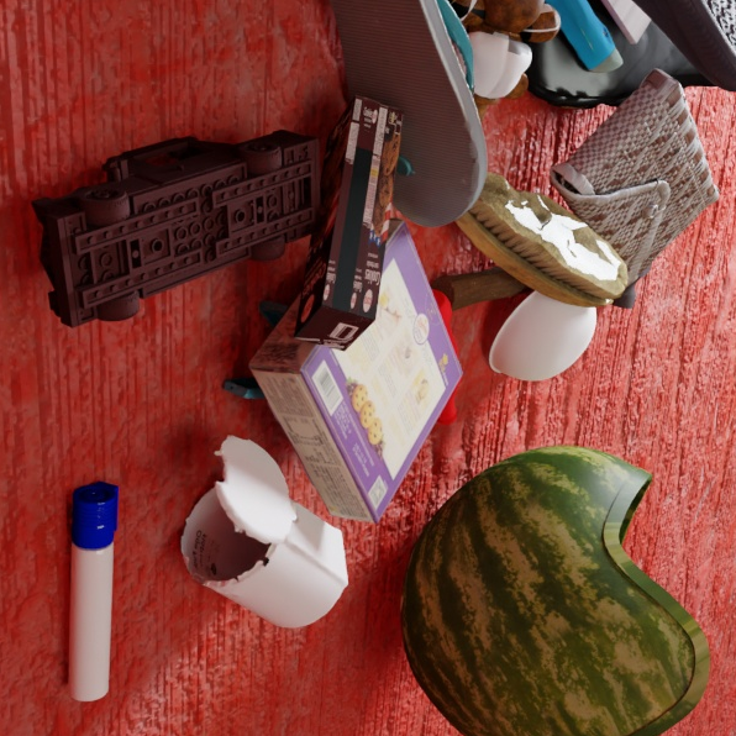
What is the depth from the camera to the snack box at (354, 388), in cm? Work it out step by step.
Opposite edges: (288, 306), (394, 494)
Real size across the view: about 14.2 cm
Size in pixels = sqrt((394 - 288)^2 + (494 - 306)^2) = 216 px
Focal length: about 1130 px
Distance from the camera = focal length * real size / size in pixels = 1130 * 14.2 / 216 = 74.3 cm
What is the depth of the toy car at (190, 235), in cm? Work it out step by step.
Opposite edges: (39, 261), (321, 144)
Real size across the view: about 16.0 cm
Size in pixels = sqrt((321 - 39)^2 + (261 - 144)^2) = 305 px
Distance from the camera = focal length * real size / size in pixels = 1130 * 16.0 / 305 = 59.3 cm
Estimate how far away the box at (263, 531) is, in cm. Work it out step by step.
Opposite edges: (196, 502), (347, 585)
Real size across the view: about 10.9 cm
Size in pixels = sqrt((347 - 196)^2 + (585 - 502)^2) = 172 px
Distance from the camera = focal length * real size / size in pixels = 1130 * 10.9 / 172 = 71.6 cm
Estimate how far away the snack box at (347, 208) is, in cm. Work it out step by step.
Opposite edges: (375, 101), (328, 345)
Real size across the view: about 14.7 cm
Size in pixels = sqrt((375 - 328)^2 + (345 - 101)^2) = 248 px
Distance from the camera = focal length * real size / size in pixels = 1130 * 14.7 / 248 = 67.0 cm
